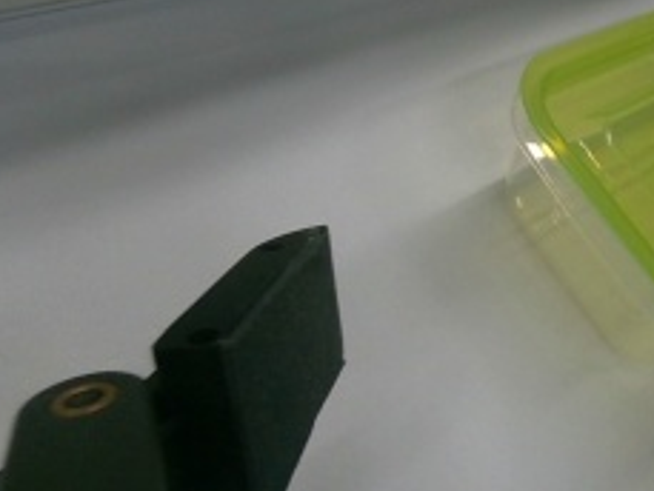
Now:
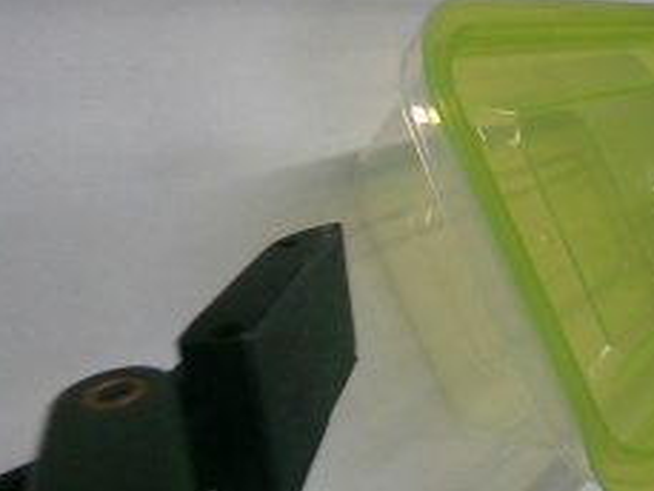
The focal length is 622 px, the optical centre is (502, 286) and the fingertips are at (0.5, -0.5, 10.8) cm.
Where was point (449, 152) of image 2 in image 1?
[560, 166]
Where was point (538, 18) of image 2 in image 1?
[607, 46]
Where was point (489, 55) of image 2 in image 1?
[581, 81]
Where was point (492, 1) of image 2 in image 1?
[567, 48]
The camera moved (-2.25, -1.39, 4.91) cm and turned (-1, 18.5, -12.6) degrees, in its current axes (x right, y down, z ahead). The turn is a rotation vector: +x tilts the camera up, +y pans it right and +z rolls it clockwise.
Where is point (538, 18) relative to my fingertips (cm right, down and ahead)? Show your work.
In image 1: (607, 46)
Lens distortion: small
Corrected for the turn = (607, 46) rotated by (1, -18.5, 12.6) degrees = (457, 44)
Parallax in x = 457 - 538 = -81 px
Pixels from centre = 457 - 502 = -45 px
Depth = (focal length · move right - pixels from centre · move ahead) / parallax = (622 · (-2.25) - (-45) · 4.91) / (-81) = (-1399.5 - (-220.95)) / (-81) = -1178.55 / (-81) = 14.5 cm
Right of the camera = (x - centre x) · depth / focal length = (538 - 502) · 14.5 / 622 = 0.8 cm
Down from the camera = (y - centre y) · depth / focal length = (18 - 286) · 14.5 / 622 = -6.2 cm
From the fingertips = (right, down, depth) - fingertips = (0.8, -6.2, 14.5) - (0.5, -0.5, 10.8) = (0.3, -5.7, 3.7) cm
Would closing now pinch that exact spot? no
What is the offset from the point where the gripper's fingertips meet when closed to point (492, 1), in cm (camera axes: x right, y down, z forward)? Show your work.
In image 1: (567, 48)
Lens distortion: small
Corrected for the turn = (567, 48) rotated by (1, -18.5, 12.6) degrees = (418, 32)
Parallax in x = 418 - 492 = -74 px
Pixels from centre = 418 - 502 = -84 px
Depth = (focal length · move right - pixels from centre · move ahead) / parallax = (622 · (-2.25) - (-84) · 4.91) / (-74) = (-1399.5 - (-412.44)) / (-74) = -987.06 / (-74) = 13.3 cm
Right of the camera = (x - centre x) · depth / focal length = (492 - 502) · 13.3 / 622 = -0.2 cm
Down from the camera = (y - centre y) · depth / focal length = (1 - 286) · 13.3 / 622 = -6.1 cm
From the fingertips = (right, down, depth) - fingertips = (-0.2, -6.1, 13.3) - (0.5, -0.5, 10.8) = (-0.7, -5.6, 2.5) cm
Would closing now pinch that exact spot? no
